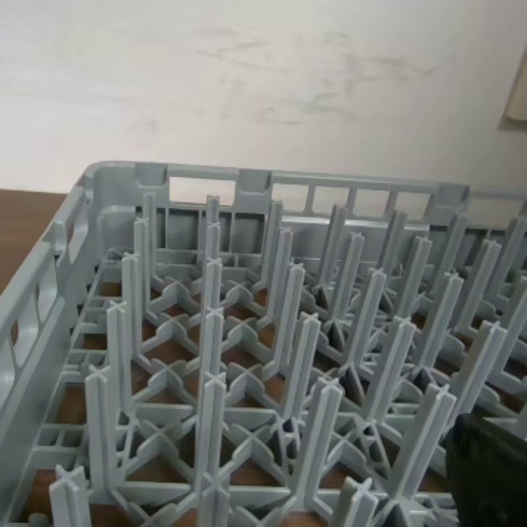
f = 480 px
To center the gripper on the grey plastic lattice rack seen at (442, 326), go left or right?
Looks like right.
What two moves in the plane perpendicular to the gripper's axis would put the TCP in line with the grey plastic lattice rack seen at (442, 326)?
Aligning the claw with the grey plastic lattice rack seen at (442, 326) in the gripper's own frame takes 16 cm right and 12 cm down.
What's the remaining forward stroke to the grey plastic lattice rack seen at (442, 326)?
The grey plastic lattice rack seen at (442, 326): 22 cm.
